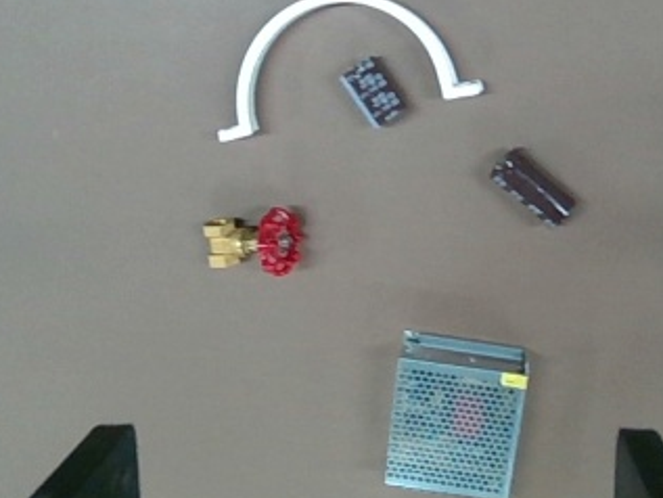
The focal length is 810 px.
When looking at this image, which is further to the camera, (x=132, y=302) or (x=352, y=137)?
(x=132, y=302)

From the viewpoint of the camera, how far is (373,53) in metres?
0.600

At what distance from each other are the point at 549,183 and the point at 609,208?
0.054 m

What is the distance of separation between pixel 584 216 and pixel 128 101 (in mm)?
366

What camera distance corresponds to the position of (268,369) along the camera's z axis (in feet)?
2.278

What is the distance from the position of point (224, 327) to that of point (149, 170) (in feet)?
0.465

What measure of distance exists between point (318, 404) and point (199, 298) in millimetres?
132

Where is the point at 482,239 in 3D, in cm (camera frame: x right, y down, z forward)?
(11.8, -0.8, 62.6)

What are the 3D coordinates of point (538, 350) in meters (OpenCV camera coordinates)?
(0.166, 0.081, 0.644)

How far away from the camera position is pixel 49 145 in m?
0.673

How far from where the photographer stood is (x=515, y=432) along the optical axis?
24.90 inches

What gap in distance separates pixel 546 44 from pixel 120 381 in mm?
450

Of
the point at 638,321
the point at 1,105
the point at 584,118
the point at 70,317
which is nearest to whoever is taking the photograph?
the point at 584,118

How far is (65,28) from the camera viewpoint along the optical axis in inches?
25.22

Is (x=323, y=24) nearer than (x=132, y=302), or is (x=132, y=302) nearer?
(x=323, y=24)

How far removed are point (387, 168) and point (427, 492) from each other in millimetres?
280

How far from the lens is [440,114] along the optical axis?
1.978 feet

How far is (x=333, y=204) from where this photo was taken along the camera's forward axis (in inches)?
25.23

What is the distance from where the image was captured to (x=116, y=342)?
0.714 metres

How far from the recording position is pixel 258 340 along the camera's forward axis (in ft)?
2.258

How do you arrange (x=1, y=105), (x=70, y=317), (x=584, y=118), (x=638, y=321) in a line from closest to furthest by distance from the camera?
(x=584, y=118)
(x=638, y=321)
(x=1, y=105)
(x=70, y=317)

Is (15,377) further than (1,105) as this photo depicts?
Yes

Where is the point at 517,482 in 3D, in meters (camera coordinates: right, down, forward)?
(0.156, 0.193, 0.681)
